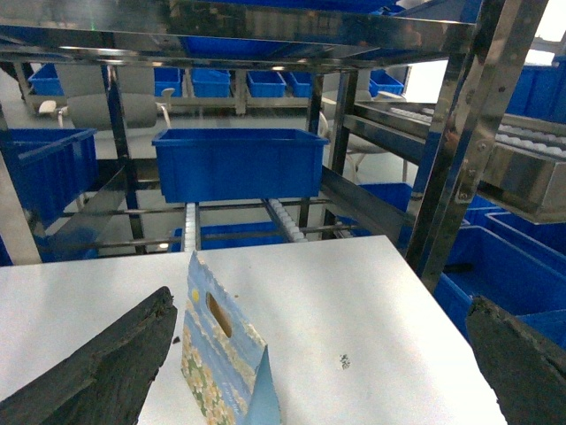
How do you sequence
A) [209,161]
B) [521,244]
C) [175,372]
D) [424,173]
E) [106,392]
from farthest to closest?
[521,244] → [209,161] → [424,173] → [175,372] → [106,392]

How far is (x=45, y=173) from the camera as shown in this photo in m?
0.771

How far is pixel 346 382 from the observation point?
15.48 inches

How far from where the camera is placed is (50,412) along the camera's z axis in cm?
5.8

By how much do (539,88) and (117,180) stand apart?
1400 mm

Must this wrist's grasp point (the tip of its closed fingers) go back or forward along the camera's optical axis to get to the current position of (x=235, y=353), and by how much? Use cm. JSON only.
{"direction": "forward", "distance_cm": 16.8}

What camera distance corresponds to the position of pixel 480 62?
529 mm

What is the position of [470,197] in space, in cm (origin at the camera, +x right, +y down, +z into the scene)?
(33.3, -4.3, 65.7)

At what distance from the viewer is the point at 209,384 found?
0.323 m

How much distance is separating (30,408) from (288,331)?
1.340 feet

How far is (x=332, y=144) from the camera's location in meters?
1.241

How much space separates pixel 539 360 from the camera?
0.075m

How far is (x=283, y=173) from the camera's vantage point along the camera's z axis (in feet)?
3.249

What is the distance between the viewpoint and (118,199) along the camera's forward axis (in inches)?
42.48

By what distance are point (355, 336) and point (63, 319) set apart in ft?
1.215

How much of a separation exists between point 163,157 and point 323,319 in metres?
0.645

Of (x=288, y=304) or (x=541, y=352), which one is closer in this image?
(x=541, y=352)

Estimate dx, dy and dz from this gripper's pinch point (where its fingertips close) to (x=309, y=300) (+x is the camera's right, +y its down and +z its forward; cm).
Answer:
(1.7, 9.2, 40.2)

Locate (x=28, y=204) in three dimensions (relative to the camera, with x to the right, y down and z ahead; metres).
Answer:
(-0.373, -0.023, 0.498)

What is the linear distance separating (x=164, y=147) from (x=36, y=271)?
1.539ft

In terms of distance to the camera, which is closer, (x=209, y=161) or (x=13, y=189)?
(x=13, y=189)

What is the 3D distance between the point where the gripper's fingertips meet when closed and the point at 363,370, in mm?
349

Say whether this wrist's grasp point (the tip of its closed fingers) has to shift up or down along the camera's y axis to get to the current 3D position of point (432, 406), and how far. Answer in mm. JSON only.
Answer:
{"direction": "down", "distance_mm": 176}

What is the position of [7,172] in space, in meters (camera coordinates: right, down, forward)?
(-0.362, -0.061, 0.448)

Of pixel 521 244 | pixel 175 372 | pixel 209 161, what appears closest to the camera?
pixel 175 372

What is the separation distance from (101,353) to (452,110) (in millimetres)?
620
